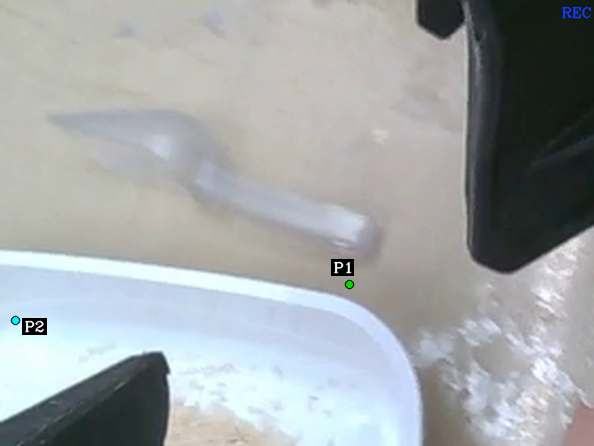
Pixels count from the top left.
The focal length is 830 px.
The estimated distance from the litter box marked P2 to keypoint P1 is 21.6 cm.
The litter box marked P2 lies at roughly 55.3 cm from the camera.
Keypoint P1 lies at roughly 48.8 cm from the camera.
